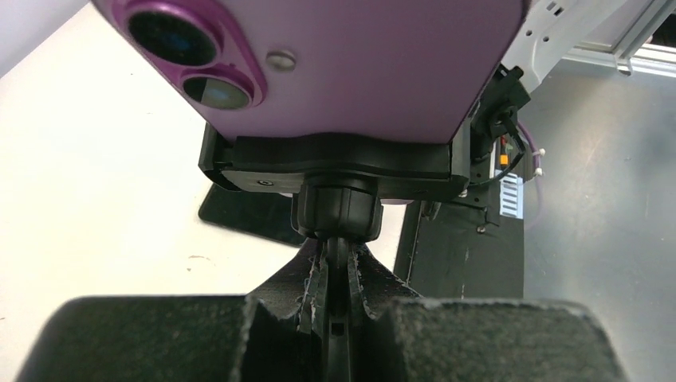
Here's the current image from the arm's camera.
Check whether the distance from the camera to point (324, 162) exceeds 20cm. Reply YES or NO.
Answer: NO
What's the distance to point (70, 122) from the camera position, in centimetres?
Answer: 51.1
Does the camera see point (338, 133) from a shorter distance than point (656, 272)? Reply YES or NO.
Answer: YES
